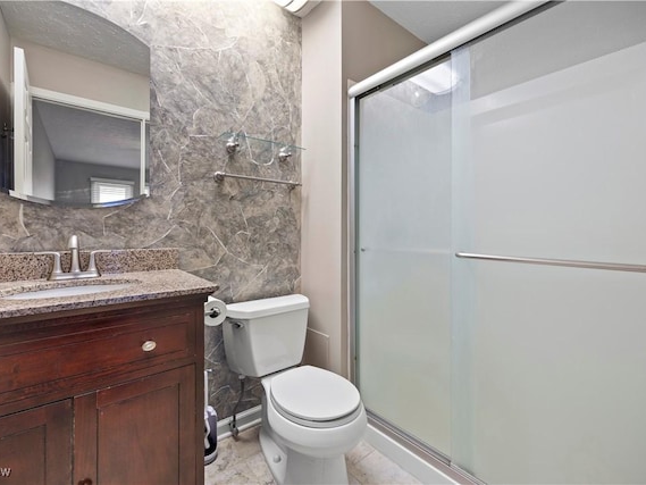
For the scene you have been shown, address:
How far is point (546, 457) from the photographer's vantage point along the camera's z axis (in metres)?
1.14

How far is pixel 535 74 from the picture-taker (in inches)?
45.4

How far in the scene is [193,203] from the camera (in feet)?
5.11

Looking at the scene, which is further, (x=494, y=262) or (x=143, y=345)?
(x=494, y=262)

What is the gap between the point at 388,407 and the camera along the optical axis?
166 cm

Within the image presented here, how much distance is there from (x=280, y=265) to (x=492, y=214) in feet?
3.77

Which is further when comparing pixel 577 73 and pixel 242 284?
pixel 242 284

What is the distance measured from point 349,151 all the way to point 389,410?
1404 millimetres

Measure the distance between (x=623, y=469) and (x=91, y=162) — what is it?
2.20 metres

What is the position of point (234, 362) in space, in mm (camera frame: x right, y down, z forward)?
(-462, 624, 1607)

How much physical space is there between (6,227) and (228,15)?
145 centimetres

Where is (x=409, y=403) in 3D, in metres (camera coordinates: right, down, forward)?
(0.42, 0.79, 1.56)

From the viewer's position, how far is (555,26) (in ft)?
3.63

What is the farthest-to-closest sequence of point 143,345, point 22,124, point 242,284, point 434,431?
point 242,284
point 434,431
point 22,124
point 143,345

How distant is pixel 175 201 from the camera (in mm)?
1502

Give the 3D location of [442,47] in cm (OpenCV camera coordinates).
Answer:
(50, -83, 135)

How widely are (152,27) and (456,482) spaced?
243 cm

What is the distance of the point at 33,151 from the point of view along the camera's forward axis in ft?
3.87

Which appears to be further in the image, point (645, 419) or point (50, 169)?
point (50, 169)

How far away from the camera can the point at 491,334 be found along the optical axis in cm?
127

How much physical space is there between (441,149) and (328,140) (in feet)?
2.14

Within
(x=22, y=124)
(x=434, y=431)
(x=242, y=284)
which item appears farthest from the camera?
(x=242, y=284)

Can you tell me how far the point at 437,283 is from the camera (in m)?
1.44
